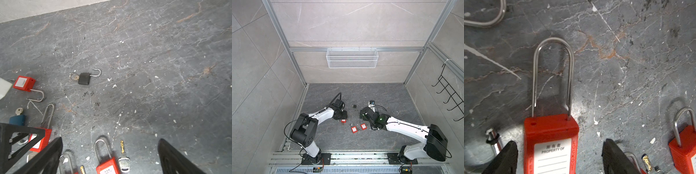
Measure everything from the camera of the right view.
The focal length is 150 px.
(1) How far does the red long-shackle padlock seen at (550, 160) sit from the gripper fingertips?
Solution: The distance from the fingertips to the red long-shackle padlock seen at (550, 160) is 1.6 cm.
